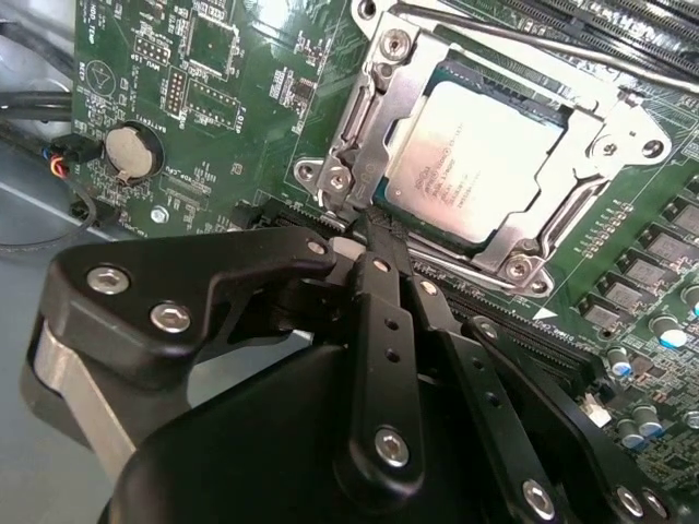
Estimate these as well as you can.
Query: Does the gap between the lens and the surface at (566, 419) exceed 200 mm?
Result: No.
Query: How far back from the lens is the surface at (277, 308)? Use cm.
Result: ~10.8 cm.
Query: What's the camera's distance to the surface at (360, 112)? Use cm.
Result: ~13.7 cm.
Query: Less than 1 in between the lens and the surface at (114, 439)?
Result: No.
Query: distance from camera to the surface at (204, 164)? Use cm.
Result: ~16.6 cm.
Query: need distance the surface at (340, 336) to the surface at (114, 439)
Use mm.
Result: ~48 mm.
